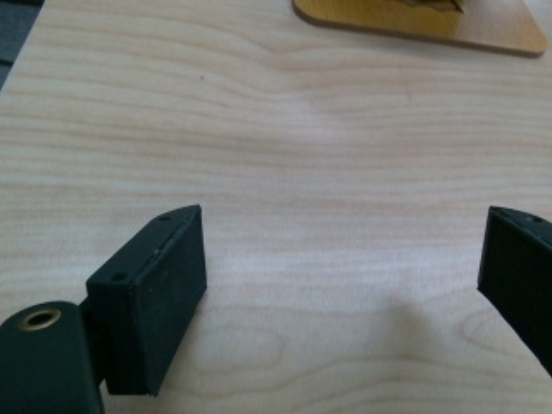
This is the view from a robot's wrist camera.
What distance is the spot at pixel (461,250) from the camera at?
~12.6 cm

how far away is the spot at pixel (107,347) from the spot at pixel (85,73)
~11.3 cm

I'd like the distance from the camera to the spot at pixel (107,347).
~6.6 cm

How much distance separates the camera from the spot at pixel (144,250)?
~7.3 cm

